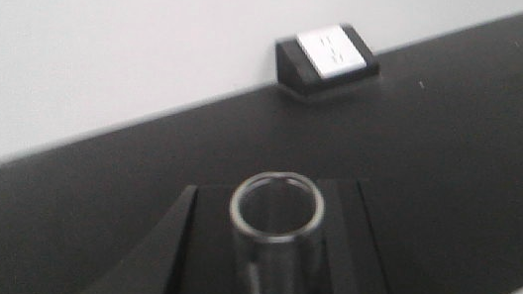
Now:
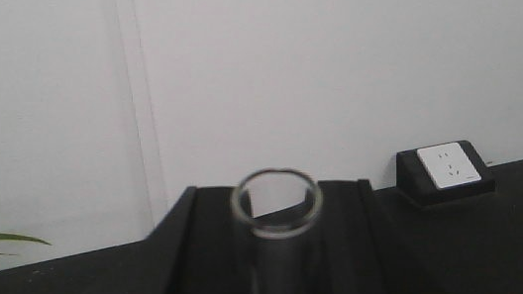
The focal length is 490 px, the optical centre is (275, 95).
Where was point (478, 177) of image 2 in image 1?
[363, 62]
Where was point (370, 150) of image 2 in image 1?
[245, 40]
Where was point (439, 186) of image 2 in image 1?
[323, 75]
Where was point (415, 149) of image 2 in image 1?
[294, 35]
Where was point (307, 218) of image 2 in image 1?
on the gripper
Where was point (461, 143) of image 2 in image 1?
[342, 25]
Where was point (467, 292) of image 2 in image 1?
[359, 176]
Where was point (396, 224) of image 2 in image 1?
[278, 117]
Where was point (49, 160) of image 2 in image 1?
out of view
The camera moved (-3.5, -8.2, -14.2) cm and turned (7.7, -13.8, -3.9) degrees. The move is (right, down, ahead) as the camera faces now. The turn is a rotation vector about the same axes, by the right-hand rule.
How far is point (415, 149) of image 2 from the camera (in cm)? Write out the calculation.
Same point in image 1: (294, 35)
Lens distortion: small
With the camera's turn undone = (294, 35) rotated by (-7.7, 13.8, 3.9) degrees = (417, 106)
Shift in y = 106 − 149 = -43 px
Pixels from centre = 106 − 95 = 11 px
Depth = (focal length × move down − pixels from centre × move ahead) ÷ shift = (490 × (-8.2) − 11 × (-14.2)) ÷ (-43) = (-4018 − (-156.2)) ÷ (-43) = -3861.8 ÷ (-43) = 89.8 cm
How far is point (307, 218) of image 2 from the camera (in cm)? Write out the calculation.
Same point in image 1: it moves with the camera, so can't triangulate
Estimated depth ≈ 9.0 cm
